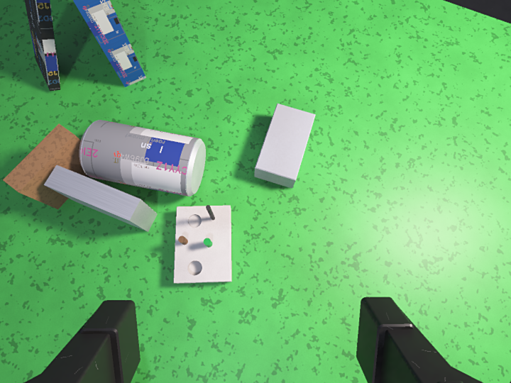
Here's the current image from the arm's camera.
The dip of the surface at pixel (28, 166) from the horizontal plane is 0°.
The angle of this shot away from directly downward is 17°.
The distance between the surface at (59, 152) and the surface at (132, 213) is 0.10 m.
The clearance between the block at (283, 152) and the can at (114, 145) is 0.06 m.
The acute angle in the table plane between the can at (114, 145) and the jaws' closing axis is 12°.
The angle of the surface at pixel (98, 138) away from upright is 90°.
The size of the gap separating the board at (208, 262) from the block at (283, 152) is 0.05 m.
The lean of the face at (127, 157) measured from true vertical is 65°.
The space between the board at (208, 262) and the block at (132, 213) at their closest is 0.03 m.
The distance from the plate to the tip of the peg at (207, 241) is 0.02 m.
